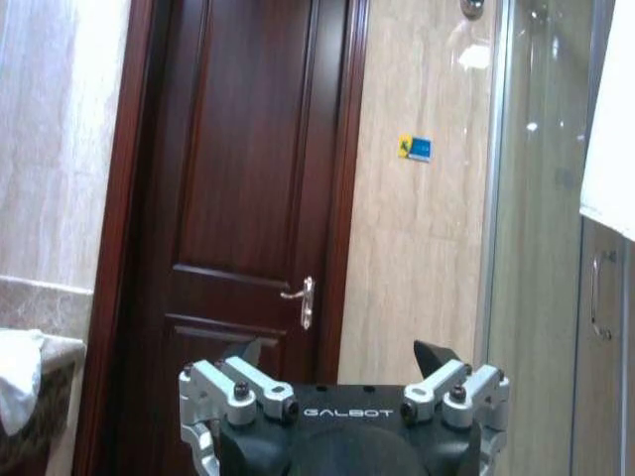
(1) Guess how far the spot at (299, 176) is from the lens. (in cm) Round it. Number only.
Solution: 116
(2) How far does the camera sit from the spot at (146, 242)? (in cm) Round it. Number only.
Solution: 110
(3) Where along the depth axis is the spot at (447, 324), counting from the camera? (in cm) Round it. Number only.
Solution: 110
